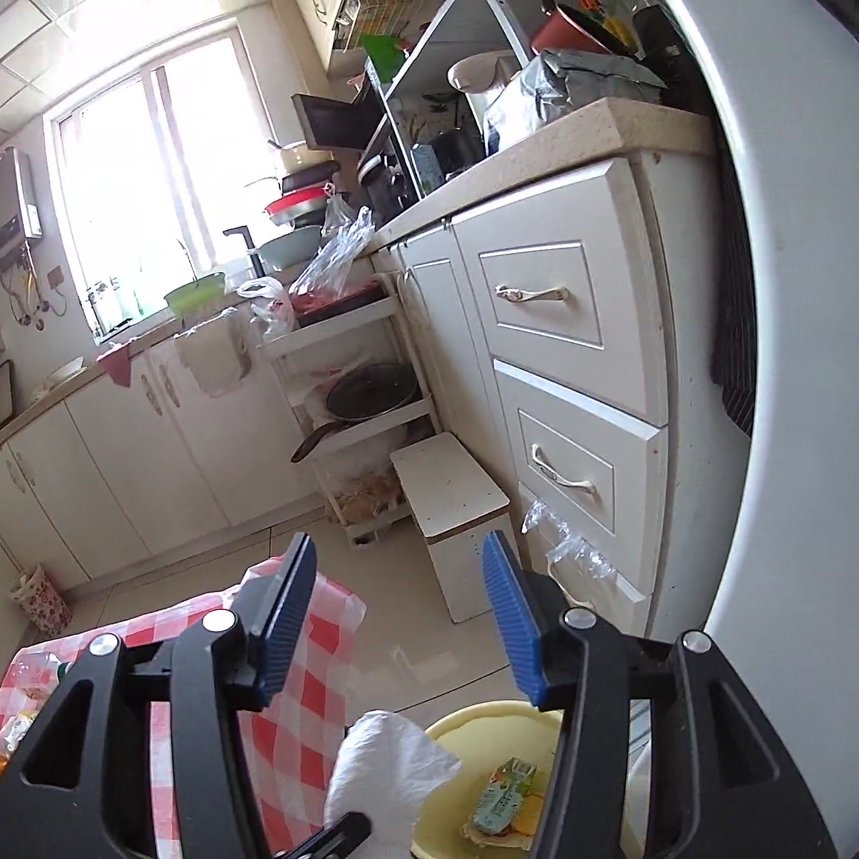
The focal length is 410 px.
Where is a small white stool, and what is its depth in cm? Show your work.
Pixel: (456, 505)
Opposite edges: (424, 537), (508, 506)
Size in the image = √((508 - 424)² + (537 - 506)²) = 90 px
Real size ≈ 16.2 cm
Distance from the camera = focal length · real size / size in the image = 410 · 16.2 / 90 = 73.8 cm
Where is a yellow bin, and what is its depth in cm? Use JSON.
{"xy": [482, 735], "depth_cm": 38.3}
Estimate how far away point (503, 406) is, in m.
0.62
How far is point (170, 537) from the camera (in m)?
1.27
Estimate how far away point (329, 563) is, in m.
1.11
